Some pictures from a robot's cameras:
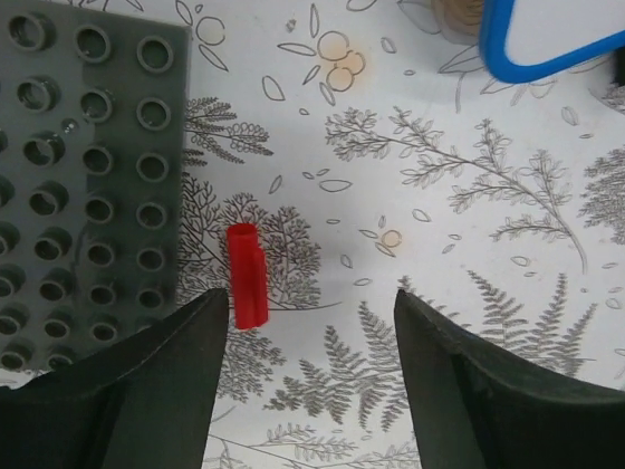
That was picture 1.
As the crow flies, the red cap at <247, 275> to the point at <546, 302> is 0.134 meters.
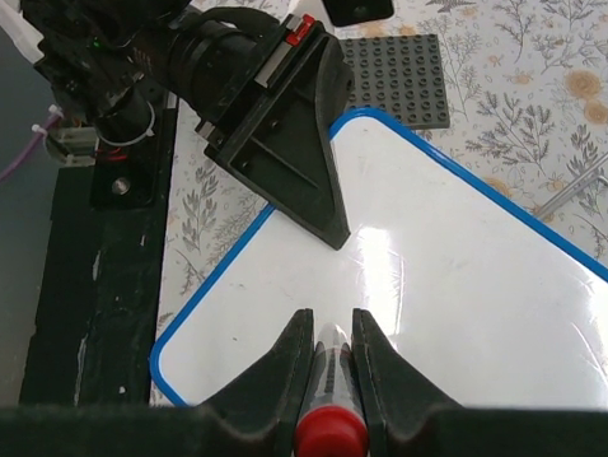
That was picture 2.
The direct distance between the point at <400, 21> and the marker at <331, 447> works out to 0.626 meters.
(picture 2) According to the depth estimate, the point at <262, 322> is 0.272 meters from the camera.
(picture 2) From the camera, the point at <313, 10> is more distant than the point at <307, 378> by 0.212 meters.
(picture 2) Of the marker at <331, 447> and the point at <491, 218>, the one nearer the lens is the marker at <331, 447>.
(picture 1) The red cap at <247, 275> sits 0.160 meters from the camera.
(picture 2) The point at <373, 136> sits 0.273 meters from the camera.
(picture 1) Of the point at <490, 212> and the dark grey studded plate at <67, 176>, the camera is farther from the point at <490, 212>.
